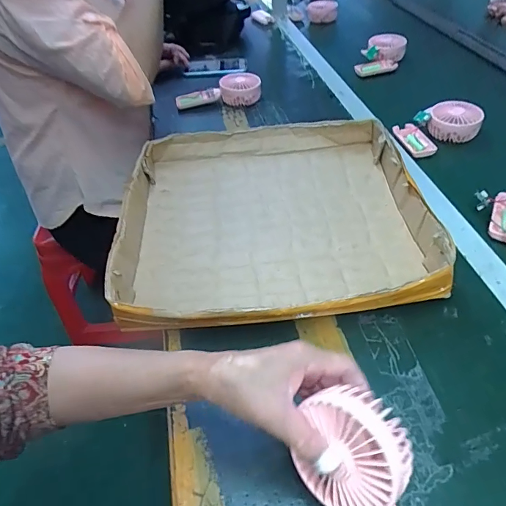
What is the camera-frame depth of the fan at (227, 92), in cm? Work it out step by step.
Edge pixels: (176, 97), (261, 93)
Real span across the line of sight ~ 18.3 cm
Apparent span = sqrt((261 - 176)**2 + (97 - 93)**2) = 85 px
Focal length ~ 410 px
Depth = focal length * real span / apparent span = 410 * 18.3 / 85 = 88.3 cm
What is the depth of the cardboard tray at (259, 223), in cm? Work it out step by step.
Edge pixels: (104, 281), (456, 251)
Real span across the line of sight ~ 50.3 cm
Apparent span = sqrt((456 - 104)**2 + (281 - 251)**2) = 353 px
Depth = focal length * real span / apparent span = 410 * 50.3 / 353 = 58.4 cm
